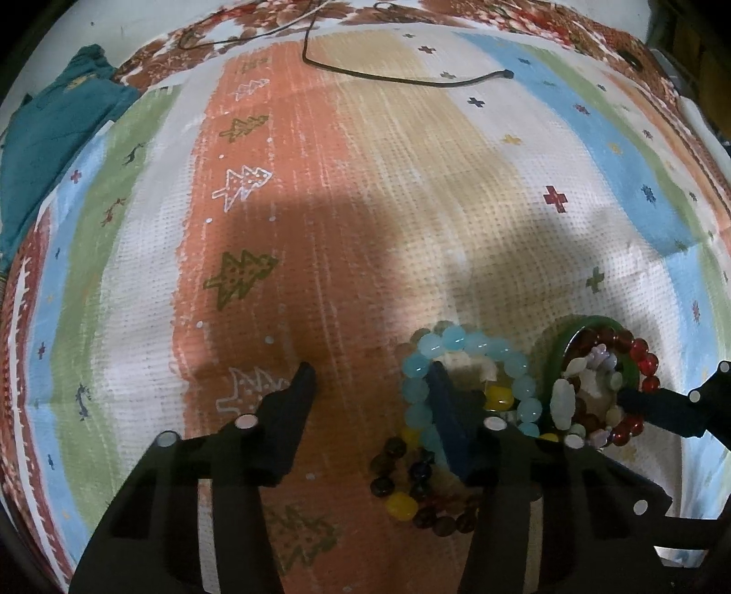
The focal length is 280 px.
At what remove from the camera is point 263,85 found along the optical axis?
0.193 metres

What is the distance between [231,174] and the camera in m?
0.156

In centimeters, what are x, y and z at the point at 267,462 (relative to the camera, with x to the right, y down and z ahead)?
(-2.8, 4.3, 6.3)

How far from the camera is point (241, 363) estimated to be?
4.63 inches

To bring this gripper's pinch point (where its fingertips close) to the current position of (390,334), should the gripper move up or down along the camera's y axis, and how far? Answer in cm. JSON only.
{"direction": "up", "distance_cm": 2.0}

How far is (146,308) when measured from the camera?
0.410 ft

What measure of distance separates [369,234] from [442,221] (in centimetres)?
3.9

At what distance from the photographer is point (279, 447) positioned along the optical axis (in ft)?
0.229

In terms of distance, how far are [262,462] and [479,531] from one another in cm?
5.7

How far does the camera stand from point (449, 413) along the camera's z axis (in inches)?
3.23

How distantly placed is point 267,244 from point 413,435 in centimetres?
11.7

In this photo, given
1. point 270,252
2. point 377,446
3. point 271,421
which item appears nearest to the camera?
point 271,421

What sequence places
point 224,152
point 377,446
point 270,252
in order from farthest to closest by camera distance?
point 224,152
point 270,252
point 377,446

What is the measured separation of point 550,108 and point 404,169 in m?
0.188

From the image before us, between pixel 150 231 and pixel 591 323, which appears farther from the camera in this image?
pixel 150 231

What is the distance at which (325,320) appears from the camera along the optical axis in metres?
0.124

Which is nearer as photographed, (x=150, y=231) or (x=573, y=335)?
(x=573, y=335)

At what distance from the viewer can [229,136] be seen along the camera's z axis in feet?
0.558

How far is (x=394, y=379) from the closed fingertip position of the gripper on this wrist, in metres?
0.017

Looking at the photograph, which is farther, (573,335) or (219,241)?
(219,241)

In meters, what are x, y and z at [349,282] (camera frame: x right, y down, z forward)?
(-0.010, -0.009, 0.130)

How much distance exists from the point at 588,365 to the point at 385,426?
0.351 ft

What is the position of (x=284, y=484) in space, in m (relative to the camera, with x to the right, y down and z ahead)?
(-0.037, 0.080, 0.100)

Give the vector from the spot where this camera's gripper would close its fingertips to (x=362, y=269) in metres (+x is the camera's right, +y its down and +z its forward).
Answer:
(-0.004, -0.050, 0.002)

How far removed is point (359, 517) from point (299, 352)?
80mm

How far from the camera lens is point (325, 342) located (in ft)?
0.400

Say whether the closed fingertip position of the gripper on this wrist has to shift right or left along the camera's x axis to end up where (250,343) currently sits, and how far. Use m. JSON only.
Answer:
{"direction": "left", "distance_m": 0.055}
